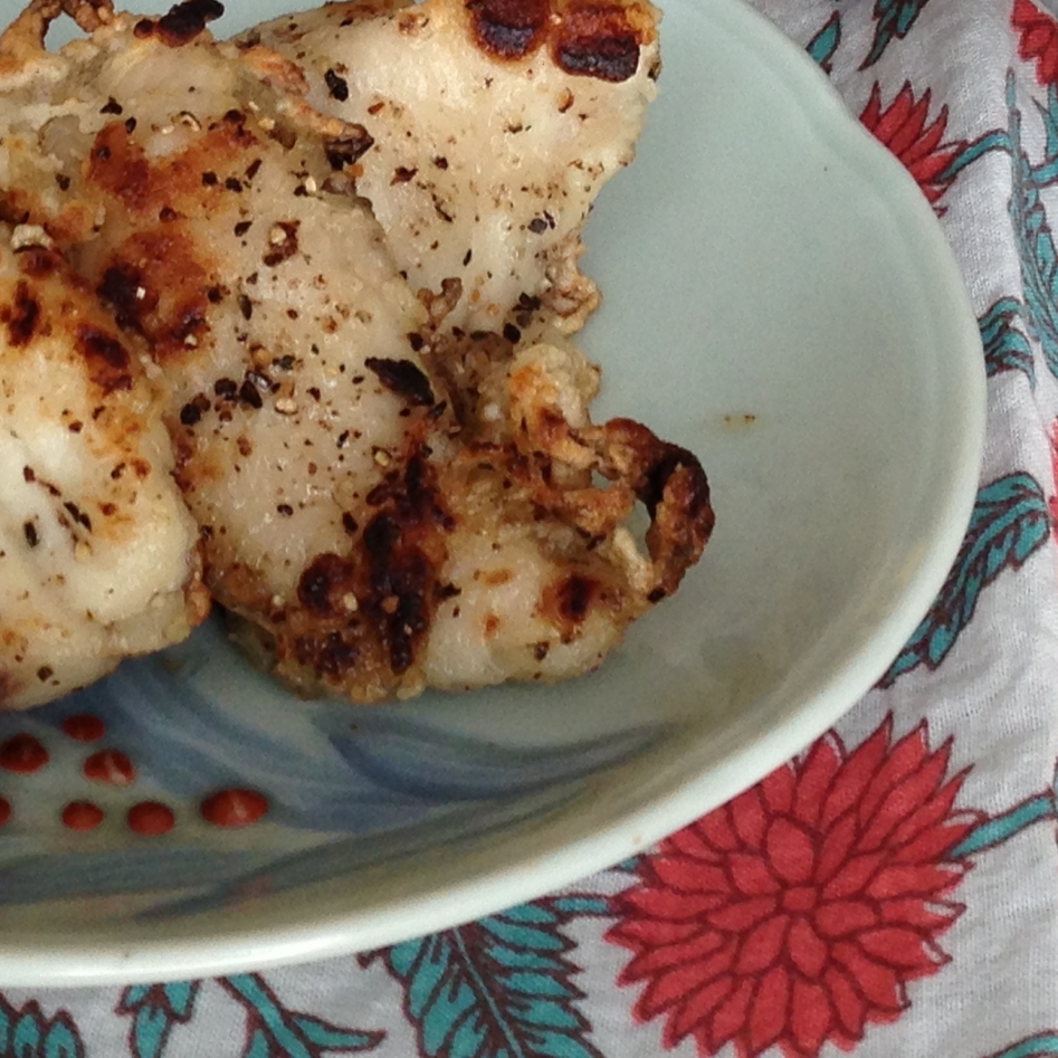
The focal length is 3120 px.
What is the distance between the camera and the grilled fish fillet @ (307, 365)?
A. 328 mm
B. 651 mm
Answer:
A.
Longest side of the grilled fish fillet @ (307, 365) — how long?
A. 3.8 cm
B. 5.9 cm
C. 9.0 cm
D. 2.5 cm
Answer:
C.
